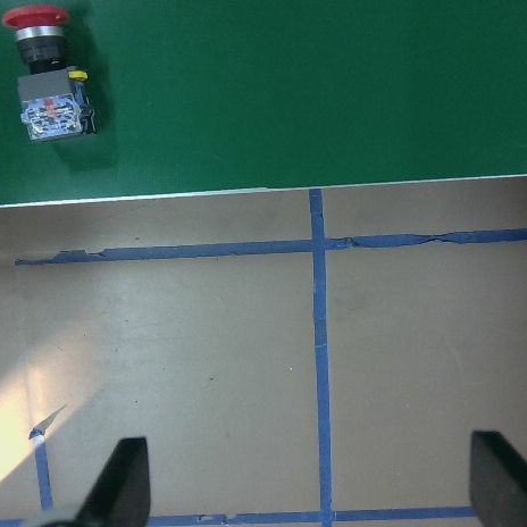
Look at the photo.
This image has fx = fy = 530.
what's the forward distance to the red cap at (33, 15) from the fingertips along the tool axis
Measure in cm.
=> Roughly 18.5 centimetres.
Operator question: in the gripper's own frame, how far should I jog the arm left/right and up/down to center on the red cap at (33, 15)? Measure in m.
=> Move 0.156 metres to the left and 0.186 metres up.
